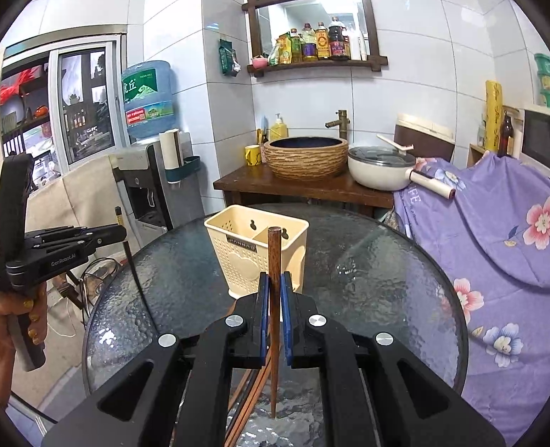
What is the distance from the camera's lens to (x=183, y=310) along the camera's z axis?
0.362 metres

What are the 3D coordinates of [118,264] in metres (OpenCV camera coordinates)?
(-0.570, 0.151, 0.634)

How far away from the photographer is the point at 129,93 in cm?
70.8

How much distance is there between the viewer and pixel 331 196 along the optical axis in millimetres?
795

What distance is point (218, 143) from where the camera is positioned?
99.4cm

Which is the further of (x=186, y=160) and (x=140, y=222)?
(x=140, y=222)

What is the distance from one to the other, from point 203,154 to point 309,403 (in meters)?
1.092

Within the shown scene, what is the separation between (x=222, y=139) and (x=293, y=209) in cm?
60.2

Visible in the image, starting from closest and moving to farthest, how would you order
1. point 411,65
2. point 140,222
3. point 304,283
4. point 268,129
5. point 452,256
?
point 304,283, point 452,256, point 411,65, point 140,222, point 268,129

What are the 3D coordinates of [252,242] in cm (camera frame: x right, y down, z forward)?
(-2.8, 2.3, 26.9)

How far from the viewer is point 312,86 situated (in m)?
1.012

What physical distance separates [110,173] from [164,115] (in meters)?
0.442

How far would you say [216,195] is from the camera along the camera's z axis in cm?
112.6

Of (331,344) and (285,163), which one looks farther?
(285,163)

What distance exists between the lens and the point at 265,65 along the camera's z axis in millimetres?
963

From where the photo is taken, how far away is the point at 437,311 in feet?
0.954

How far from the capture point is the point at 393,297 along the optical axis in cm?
34.5

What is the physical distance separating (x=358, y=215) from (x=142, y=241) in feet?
3.941

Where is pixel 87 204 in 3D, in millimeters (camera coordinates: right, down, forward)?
(-957, -95, 803)

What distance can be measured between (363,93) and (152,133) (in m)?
1.084

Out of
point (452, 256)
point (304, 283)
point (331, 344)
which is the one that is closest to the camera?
point (331, 344)

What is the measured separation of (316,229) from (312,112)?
823mm

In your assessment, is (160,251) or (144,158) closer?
(160,251)
